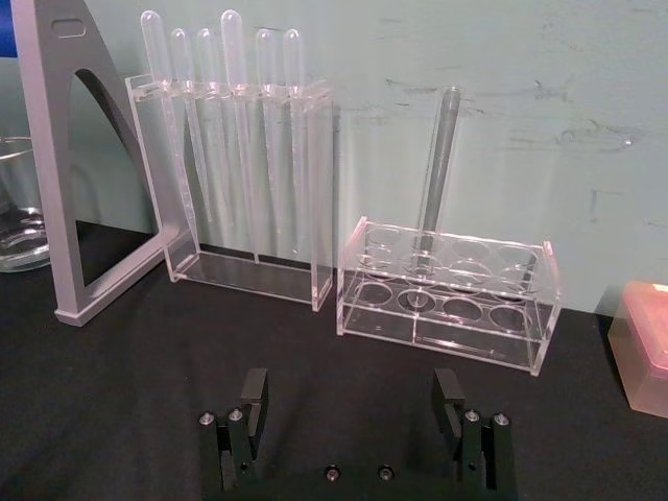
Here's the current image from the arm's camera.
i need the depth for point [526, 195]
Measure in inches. 13.0 in.
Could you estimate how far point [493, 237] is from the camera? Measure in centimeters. 35.6 cm.
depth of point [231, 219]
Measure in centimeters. 43.9 cm.
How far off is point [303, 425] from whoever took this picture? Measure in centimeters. 26.5 cm.
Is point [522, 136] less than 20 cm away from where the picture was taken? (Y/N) N.
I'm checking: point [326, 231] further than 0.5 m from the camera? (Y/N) N.
